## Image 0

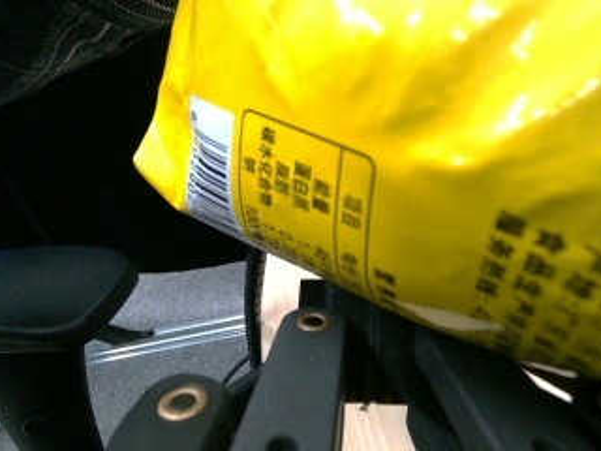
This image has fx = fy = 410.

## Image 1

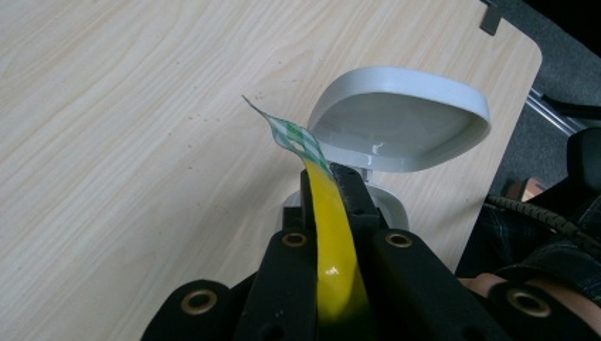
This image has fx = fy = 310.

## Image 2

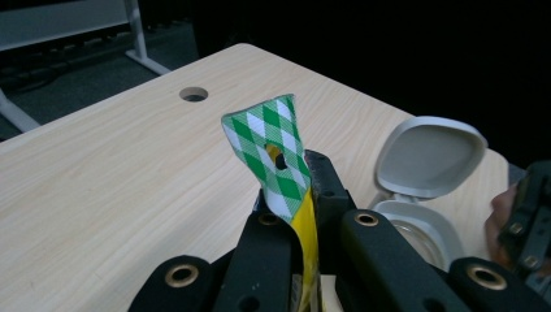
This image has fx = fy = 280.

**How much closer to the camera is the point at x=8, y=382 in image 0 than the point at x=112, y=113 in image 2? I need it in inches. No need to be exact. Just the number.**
5

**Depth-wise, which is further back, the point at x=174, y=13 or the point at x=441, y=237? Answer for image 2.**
point at x=174, y=13

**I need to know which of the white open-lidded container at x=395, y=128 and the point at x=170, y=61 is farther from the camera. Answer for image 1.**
point at x=170, y=61

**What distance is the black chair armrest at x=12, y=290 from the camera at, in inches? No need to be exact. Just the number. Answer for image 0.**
11

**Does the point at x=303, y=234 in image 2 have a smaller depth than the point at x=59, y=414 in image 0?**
Yes

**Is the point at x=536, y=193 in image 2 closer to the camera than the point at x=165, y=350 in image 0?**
Yes

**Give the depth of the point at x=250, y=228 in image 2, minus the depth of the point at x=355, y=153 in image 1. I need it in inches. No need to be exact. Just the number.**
-4

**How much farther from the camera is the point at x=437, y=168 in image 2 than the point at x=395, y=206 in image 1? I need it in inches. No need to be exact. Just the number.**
2

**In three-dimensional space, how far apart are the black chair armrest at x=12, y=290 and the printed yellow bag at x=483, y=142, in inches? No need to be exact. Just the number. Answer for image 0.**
13

